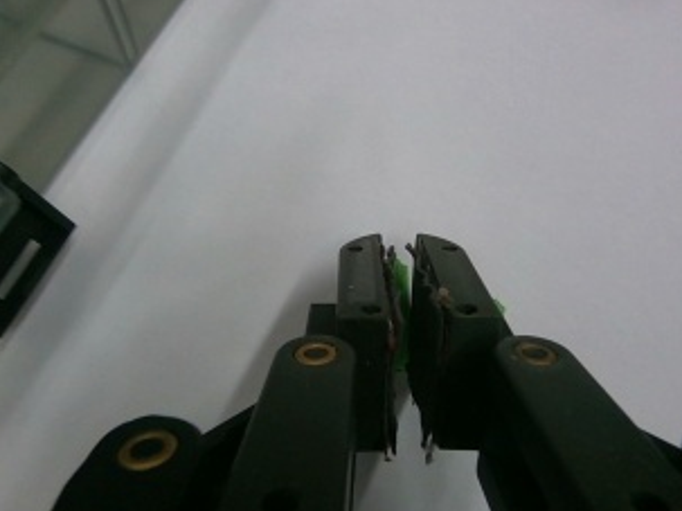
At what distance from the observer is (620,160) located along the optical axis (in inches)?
5.30

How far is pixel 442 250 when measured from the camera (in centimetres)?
8.9

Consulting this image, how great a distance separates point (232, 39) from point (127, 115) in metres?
0.036

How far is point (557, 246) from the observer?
0.122 meters

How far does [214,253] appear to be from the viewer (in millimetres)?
112

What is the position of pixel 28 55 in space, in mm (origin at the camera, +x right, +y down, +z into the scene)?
(-57, -37, 91)

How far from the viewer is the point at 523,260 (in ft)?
0.393

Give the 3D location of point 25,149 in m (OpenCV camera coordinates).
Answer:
(-0.064, -0.022, 0.100)

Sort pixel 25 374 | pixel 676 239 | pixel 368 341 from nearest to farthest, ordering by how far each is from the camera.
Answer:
pixel 368 341
pixel 25 374
pixel 676 239

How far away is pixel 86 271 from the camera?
0.107m

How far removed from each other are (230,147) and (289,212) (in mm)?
23

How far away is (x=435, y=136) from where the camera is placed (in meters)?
0.130

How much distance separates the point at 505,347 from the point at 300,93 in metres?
0.092

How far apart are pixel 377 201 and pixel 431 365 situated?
55 millimetres

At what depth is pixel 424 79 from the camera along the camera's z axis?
137 mm

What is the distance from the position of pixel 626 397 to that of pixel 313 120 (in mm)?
101

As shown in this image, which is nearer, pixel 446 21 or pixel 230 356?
pixel 230 356

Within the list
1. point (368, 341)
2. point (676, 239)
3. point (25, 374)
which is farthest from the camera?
point (676, 239)

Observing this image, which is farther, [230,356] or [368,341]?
[230,356]

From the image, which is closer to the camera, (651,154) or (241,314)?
(241,314)

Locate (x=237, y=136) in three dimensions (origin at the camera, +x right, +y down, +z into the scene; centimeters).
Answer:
(-2.6, -3.0, 12.4)

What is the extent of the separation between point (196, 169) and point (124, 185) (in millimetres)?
17

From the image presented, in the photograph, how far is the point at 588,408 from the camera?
5.5cm
